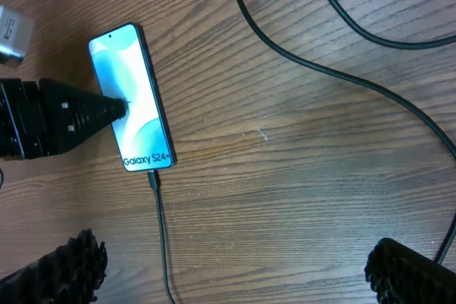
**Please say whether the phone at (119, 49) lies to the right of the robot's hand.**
no

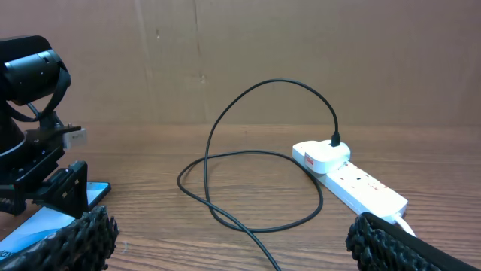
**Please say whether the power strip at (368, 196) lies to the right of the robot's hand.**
yes

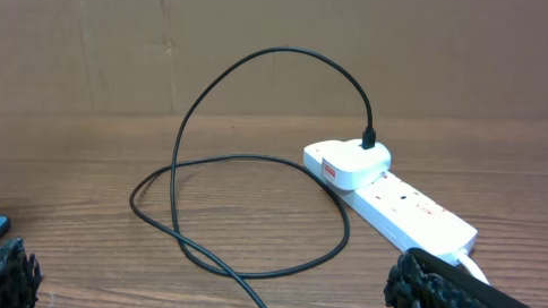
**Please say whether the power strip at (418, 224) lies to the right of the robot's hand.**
yes

